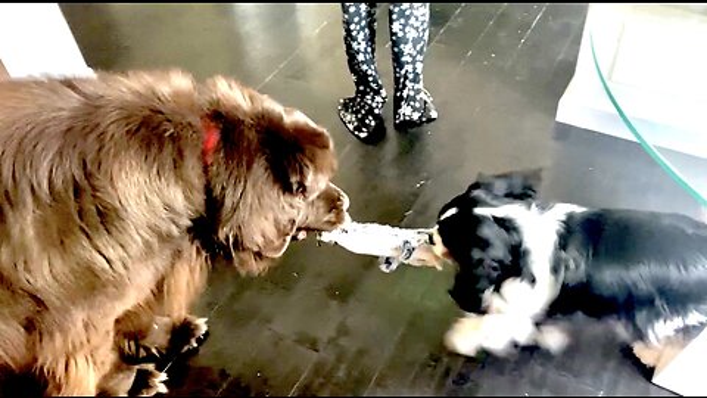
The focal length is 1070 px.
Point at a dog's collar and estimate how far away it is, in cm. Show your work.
Location: (209, 139)
Edge pixels: (208, 164), (209, 120)
Span in pixels = √((209 − 208)² + (164 − 120)²) = 44 px
Real span ≈ 8.2 cm
Depth = focal length × real span ÷ span in pixels = 1070 × 8.2 ÷ 44 = 199.4 cm
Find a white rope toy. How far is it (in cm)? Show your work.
Location: (386, 243)
Edge pixels: (320, 233), (439, 258)
Span in pixels = √((439 − 320)² + (258 − 233)²) = 122 px
Real span ≈ 28.4 cm
Depth = focal length × real span ÷ span in pixels = 1070 × 28.4 ÷ 122 = 249.1 cm
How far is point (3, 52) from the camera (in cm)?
267.7
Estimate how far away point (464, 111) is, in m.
2.935
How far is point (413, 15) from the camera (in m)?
2.679
